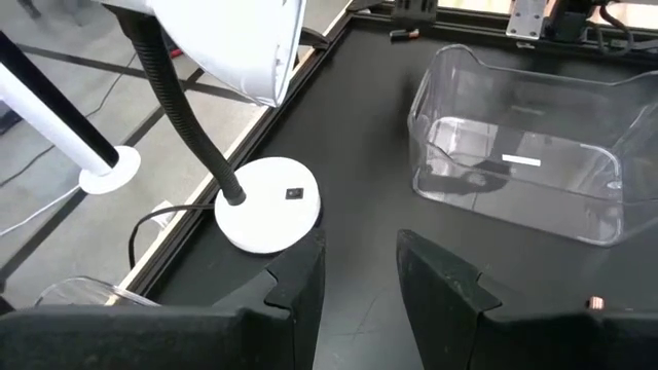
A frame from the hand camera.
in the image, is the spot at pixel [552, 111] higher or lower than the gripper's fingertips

Higher.

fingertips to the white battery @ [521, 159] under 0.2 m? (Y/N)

N.

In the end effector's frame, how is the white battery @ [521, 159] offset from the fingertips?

0.241 m to the right, 0.058 m down, 0.331 m forward.

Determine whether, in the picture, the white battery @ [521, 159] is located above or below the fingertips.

Above.

